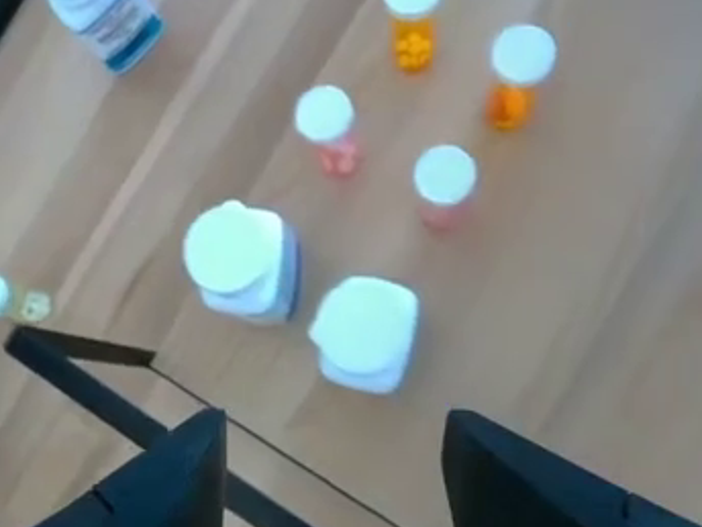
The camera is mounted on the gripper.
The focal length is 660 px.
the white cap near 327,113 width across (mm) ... 28
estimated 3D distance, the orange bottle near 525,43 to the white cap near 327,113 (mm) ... 92
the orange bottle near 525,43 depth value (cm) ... 29.1
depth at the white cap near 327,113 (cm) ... 30.9
